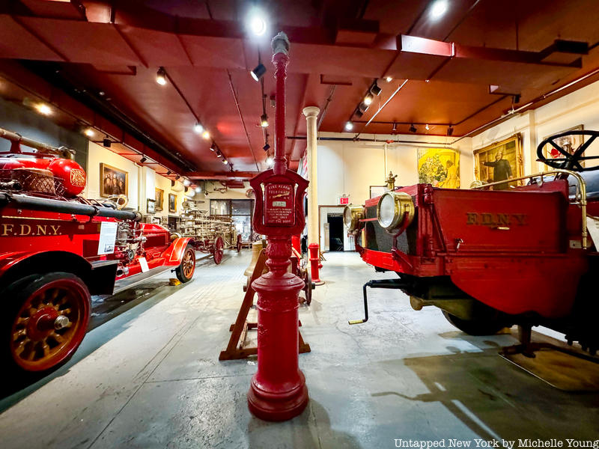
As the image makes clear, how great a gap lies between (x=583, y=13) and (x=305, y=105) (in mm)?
5384

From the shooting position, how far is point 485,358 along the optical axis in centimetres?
213

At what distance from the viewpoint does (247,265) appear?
7.77 m

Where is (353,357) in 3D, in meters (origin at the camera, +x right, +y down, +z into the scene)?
(0.51, 1.25, 2.14)

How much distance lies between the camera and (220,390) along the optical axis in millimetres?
1717

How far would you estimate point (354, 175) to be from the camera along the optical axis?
973 cm

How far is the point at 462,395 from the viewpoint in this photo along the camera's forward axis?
1650 millimetres

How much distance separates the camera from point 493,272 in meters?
1.73

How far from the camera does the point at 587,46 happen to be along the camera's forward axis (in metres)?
4.02

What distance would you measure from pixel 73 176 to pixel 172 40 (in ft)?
7.91

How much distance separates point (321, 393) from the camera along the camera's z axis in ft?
5.46

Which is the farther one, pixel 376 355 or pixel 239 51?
pixel 239 51

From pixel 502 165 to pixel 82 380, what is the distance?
11913 millimetres

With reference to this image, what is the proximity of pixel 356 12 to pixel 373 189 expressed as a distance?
6.68 m

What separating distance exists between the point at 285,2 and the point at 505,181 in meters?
4.13

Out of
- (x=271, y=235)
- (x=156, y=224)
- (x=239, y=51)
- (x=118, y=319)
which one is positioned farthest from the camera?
(x=156, y=224)

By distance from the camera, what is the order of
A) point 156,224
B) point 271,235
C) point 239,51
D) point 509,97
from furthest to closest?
point 509,97
point 156,224
point 239,51
point 271,235

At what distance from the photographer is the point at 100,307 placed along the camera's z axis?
3.50 meters

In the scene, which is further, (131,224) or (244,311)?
(131,224)

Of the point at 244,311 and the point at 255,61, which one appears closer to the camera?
the point at 244,311

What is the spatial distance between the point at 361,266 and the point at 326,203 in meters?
3.37

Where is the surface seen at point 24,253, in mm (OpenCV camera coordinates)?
(-2241, 235, 1859)

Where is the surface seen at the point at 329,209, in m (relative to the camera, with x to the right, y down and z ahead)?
(1.45, -0.72, 11.22)
